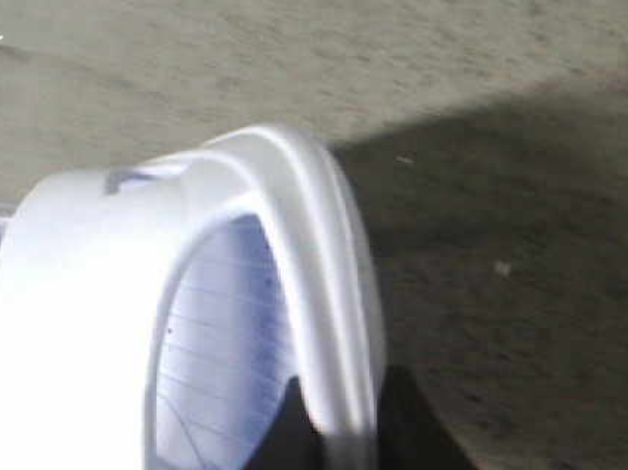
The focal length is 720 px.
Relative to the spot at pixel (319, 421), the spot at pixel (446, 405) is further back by 0.13 meters.
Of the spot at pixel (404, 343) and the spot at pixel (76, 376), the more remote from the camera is the spot at pixel (404, 343).
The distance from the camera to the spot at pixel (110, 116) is 0.46 meters.
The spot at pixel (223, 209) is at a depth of 0.13 meters.
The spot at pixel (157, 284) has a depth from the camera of 0.13 meters.
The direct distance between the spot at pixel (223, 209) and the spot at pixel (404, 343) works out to 0.13 meters.
